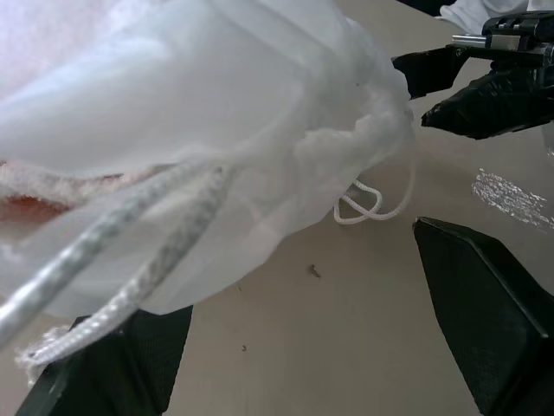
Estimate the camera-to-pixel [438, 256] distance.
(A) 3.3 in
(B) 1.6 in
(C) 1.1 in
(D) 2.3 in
A
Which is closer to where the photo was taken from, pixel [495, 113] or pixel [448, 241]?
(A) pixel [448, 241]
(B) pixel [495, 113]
A
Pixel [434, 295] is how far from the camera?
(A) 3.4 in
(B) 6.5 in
A
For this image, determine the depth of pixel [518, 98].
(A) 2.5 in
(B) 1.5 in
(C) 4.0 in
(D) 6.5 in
D
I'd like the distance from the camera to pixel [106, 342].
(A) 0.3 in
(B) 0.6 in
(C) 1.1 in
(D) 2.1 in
D
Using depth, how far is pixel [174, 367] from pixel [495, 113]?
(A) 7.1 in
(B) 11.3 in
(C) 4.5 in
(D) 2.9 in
A
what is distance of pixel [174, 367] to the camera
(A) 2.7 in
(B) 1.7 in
A
